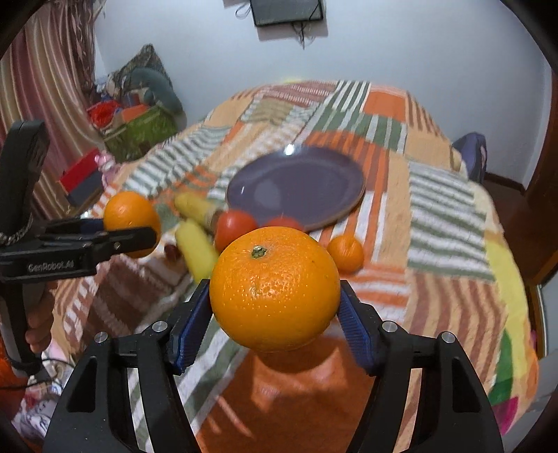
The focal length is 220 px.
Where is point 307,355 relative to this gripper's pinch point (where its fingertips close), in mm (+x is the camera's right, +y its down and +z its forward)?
(24, 56, 11)

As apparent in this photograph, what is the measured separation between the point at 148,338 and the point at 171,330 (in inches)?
0.41

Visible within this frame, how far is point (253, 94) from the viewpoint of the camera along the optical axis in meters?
0.533

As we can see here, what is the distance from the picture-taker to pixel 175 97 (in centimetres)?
127.6

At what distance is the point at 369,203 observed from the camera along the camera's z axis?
0.814 ft

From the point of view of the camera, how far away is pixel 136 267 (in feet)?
0.772

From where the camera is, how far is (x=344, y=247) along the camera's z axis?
18.7cm

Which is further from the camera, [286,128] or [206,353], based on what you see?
[286,128]

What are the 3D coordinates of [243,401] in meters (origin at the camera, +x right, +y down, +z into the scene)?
(-0.021, 0.120, 0.117)

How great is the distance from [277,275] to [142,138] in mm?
1608

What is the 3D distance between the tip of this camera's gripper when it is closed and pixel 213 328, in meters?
0.082

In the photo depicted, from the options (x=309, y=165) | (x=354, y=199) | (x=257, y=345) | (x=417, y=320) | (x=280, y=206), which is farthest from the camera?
(x=309, y=165)

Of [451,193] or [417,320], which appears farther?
[451,193]

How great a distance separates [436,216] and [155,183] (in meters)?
0.481

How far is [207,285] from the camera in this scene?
0.351 ft

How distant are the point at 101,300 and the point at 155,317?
9.0 centimetres

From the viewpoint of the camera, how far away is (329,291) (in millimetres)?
91

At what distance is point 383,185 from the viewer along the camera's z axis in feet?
0.887

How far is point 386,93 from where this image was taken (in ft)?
1.583

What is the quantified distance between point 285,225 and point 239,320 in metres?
0.124

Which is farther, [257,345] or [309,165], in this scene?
[309,165]

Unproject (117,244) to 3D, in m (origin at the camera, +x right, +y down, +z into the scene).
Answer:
(-0.111, 0.009, 0.125)

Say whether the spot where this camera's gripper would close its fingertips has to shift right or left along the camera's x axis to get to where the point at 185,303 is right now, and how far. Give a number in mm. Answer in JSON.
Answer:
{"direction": "left", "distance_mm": 41}

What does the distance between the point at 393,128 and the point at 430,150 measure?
98mm

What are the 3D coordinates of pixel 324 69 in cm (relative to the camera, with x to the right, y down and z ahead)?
(30.9, -97.3, 100.6)

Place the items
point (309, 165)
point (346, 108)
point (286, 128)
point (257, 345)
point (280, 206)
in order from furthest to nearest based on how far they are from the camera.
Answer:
point (346, 108)
point (286, 128)
point (309, 165)
point (280, 206)
point (257, 345)

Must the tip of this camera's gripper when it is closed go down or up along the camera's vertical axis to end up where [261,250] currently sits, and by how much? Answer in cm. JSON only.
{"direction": "up", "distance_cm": 2.8}
